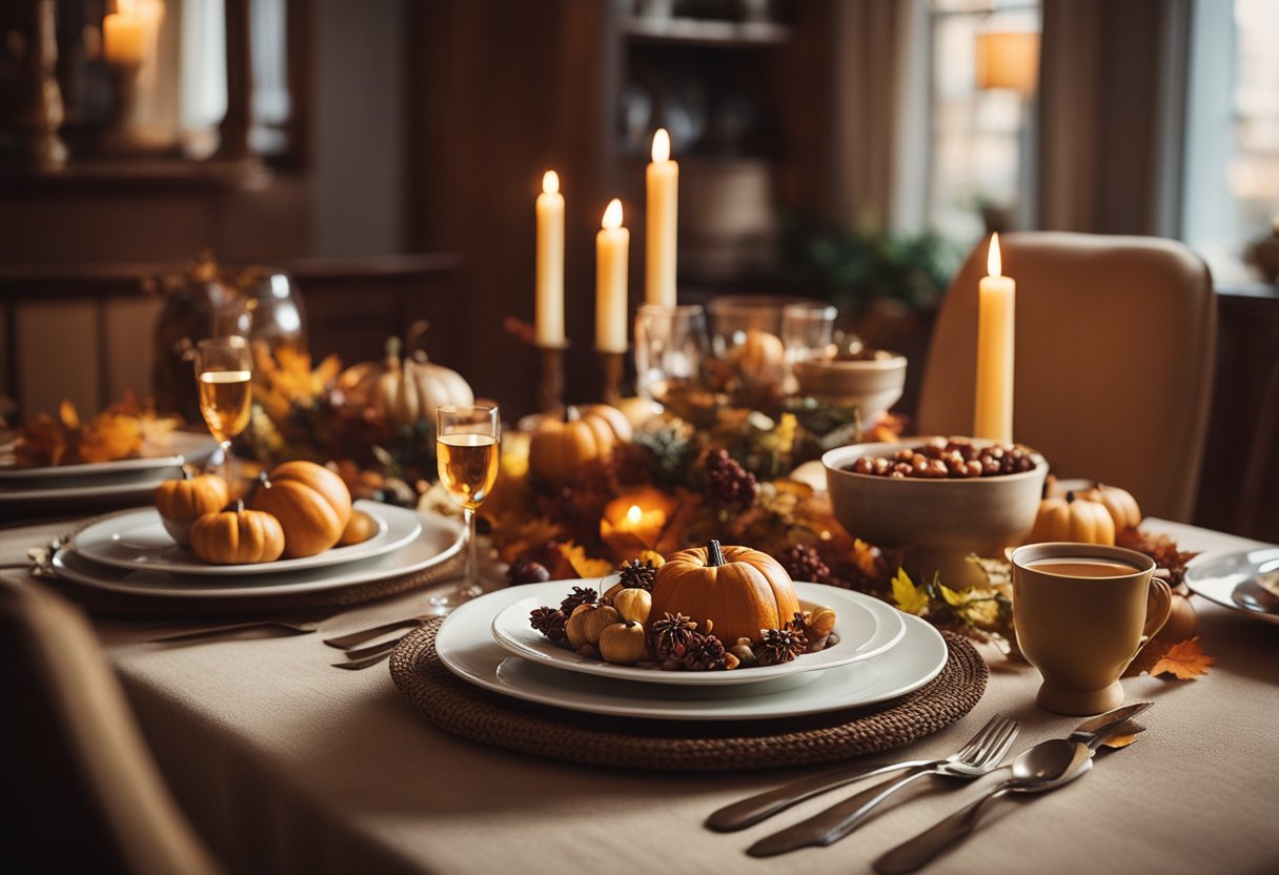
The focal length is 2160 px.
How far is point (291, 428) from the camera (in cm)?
202.2
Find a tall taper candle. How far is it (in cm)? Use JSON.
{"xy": [995, 349], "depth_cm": 167.8}
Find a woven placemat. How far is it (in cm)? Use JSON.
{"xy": [682, 733], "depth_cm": 128.8}
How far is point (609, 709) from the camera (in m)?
1.273
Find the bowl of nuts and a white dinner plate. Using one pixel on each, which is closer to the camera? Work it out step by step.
Bowl of nuts: pixel (936, 499), depth ≈ 153.7 cm
White dinner plate: pixel (681, 701), depth ≈ 130.0 cm
Depths: 130.0 < 153.7
Closer to the camera: white dinner plate
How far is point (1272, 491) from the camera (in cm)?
201.7
